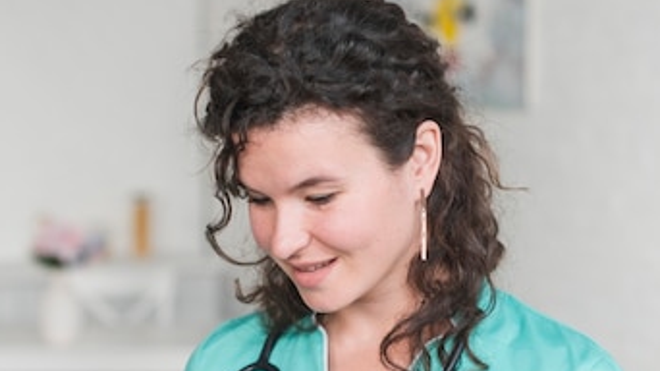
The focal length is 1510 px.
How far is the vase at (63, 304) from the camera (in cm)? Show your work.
Endpoints: (61, 271), (60, 345)
Physical span ~ 22.8 cm
Span in pixels = sqrt((61 - 60)**2 + (345 - 271)**2) = 74 px
Distance from the camera = focal length * physical span / span in pixels = 1510 * 22.8 / 74 = 465.2 cm
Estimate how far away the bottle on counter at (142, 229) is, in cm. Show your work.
Endpoints: (142, 193), (142, 258)
Physical span ~ 27.4 cm
Span in pixels = 258 - 193 = 65 px
Distance from the camera = focal length * physical span / span in pixels = 1510 * 27.4 / 65 = 636.5 cm
